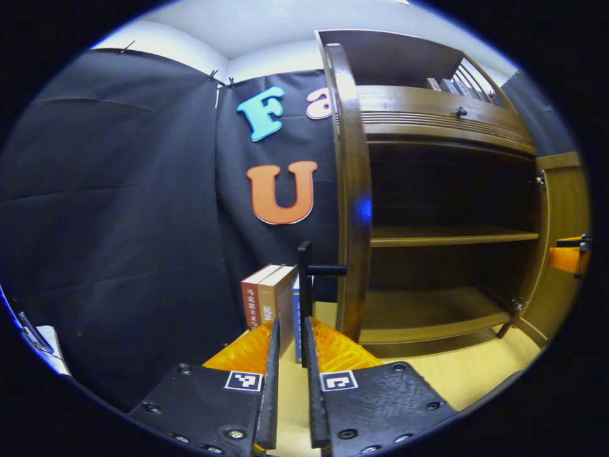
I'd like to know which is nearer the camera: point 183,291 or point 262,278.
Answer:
It looks like point 262,278 is nearer.
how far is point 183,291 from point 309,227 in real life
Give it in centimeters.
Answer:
Looks like 55.0 cm.
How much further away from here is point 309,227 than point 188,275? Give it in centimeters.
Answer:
Looks like 21.2 cm.
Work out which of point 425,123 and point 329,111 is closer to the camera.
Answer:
Point 425,123, by the look of it.
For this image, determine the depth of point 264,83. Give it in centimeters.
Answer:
Somewhere near 76.8 cm.
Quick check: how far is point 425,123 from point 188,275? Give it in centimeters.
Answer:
I get 80.7 cm.
